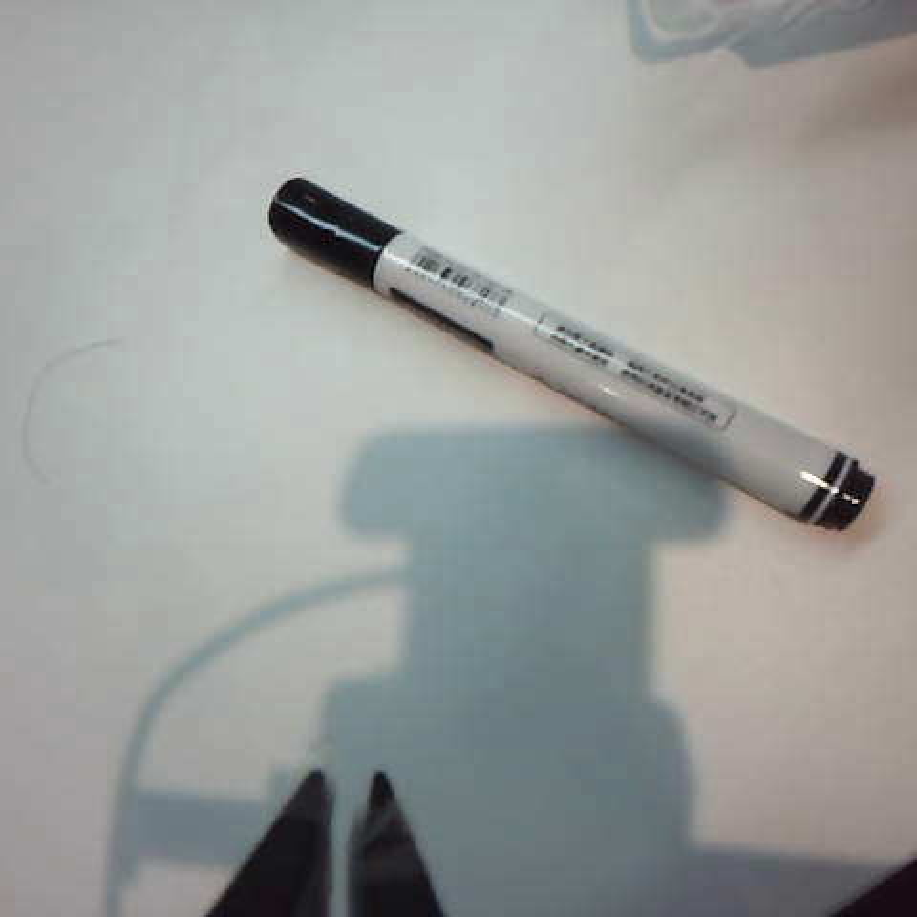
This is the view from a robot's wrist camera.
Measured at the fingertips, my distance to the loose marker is 112 millimeters.
